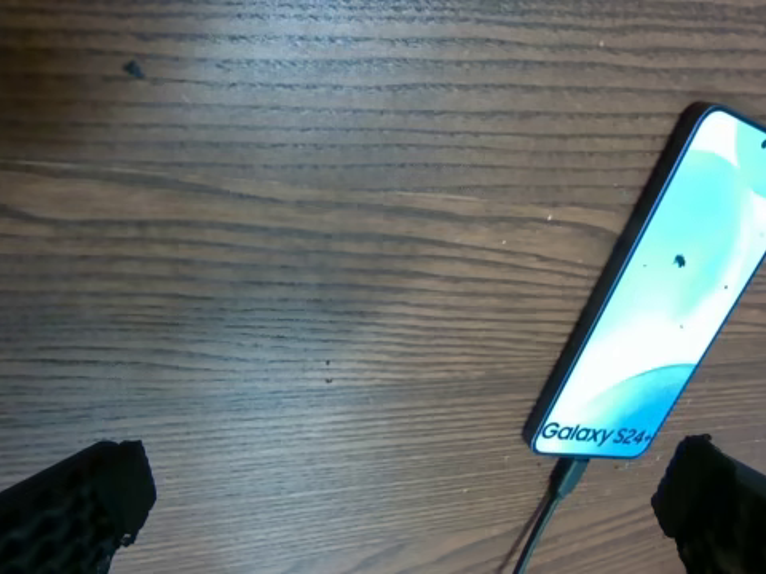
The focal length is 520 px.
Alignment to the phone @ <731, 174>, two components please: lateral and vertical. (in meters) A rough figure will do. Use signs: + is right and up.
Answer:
[+0.13, +0.02]
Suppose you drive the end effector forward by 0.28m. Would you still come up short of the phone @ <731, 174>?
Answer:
no
